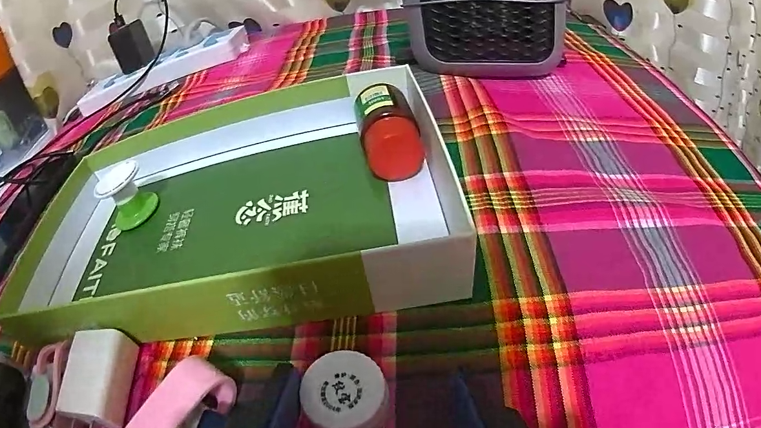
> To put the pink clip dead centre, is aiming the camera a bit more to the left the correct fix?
Yes
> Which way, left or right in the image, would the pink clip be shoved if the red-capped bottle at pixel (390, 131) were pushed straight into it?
Left
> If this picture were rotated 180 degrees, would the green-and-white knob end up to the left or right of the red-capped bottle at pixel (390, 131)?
Right
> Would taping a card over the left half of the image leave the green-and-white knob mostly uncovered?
No
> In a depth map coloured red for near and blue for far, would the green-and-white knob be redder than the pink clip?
No
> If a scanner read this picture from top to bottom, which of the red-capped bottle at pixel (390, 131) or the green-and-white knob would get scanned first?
The red-capped bottle
